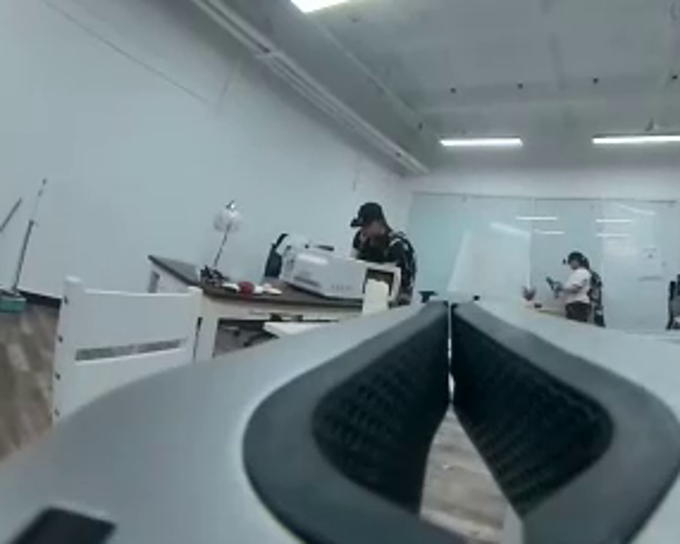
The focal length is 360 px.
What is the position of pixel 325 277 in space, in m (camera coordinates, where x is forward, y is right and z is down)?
(2.220, -0.083, 0.035)

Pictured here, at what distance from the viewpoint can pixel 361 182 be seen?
5523 mm

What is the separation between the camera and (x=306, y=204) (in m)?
4.785

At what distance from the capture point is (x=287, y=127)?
4.238m

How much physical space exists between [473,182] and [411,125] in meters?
1.441

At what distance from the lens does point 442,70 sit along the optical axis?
4177 mm

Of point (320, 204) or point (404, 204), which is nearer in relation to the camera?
point (320, 204)

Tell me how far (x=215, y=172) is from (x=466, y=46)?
10.546 ft

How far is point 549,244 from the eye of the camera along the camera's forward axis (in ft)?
15.662

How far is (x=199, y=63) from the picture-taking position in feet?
10.426

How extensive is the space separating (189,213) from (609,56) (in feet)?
16.269

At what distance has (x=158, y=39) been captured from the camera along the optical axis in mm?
2808

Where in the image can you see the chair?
[130, 349]

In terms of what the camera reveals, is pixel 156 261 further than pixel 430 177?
No

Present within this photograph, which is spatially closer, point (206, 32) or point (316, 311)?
point (316, 311)

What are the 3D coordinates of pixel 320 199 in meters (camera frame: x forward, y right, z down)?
(4.947, -0.277, -0.960)

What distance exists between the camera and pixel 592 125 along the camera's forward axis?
427.7 cm

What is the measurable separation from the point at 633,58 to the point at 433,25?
2.509m
